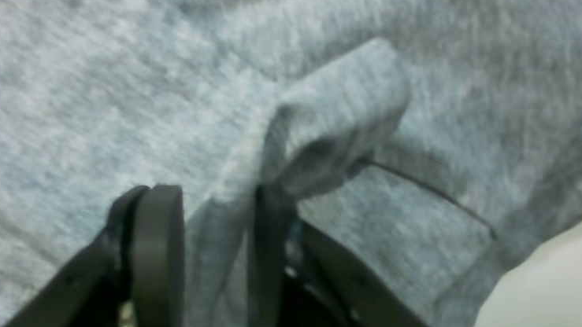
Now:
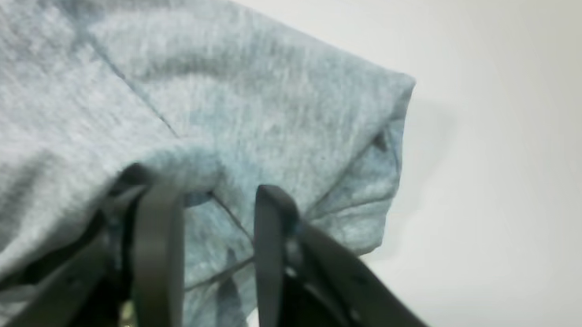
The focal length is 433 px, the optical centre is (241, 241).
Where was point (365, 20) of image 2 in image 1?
out of view
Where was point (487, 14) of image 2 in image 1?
out of view
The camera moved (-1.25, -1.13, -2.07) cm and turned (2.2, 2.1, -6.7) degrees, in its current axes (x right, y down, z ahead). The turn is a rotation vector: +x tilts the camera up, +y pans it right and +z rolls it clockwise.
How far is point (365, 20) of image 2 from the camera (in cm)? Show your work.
Same point in image 1: out of view, so can't triangulate
Depth ≈ 17.9 cm
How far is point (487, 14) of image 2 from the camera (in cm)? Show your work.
Same point in image 1: out of view, so can't triangulate
Depth ≈ 18.3 cm
